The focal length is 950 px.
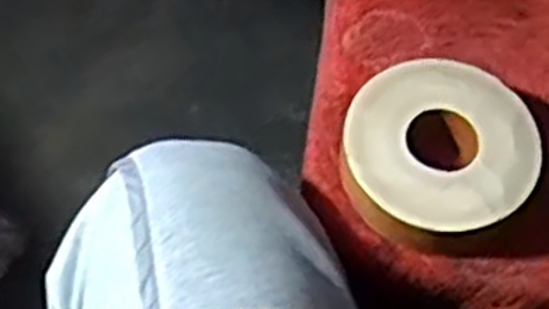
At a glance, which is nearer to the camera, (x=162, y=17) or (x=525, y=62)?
(x=525, y=62)

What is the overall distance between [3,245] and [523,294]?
58.3 centimetres

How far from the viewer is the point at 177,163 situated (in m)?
0.47

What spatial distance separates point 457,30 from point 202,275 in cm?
23.5

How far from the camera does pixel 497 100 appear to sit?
512 mm

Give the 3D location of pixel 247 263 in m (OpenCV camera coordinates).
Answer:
(-0.012, 0.050, 0.441)

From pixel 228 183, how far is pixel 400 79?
0.384ft

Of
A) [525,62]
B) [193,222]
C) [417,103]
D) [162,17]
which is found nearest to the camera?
[193,222]

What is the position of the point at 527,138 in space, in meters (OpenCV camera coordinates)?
(0.131, -0.009, 0.503)

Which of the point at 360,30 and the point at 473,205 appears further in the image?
the point at 360,30

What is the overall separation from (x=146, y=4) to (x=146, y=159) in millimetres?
576

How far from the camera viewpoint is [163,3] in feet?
3.36

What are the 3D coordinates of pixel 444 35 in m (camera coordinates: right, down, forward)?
(0.101, -0.071, 0.571)

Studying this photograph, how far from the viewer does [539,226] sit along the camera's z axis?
20.38 inches

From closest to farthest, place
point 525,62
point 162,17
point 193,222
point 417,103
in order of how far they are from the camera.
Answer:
1. point 193,222
2. point 417,103
3. point 525,62
4. point 162,17

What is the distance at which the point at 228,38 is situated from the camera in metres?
1.03

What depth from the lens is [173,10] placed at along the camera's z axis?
1.03m

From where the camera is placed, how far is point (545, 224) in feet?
1.70

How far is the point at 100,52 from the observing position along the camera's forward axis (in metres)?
1.03

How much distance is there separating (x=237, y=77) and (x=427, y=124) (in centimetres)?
53.6

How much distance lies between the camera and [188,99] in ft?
3.44

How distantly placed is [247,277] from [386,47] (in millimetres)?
190

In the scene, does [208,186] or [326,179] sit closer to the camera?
[208,186]
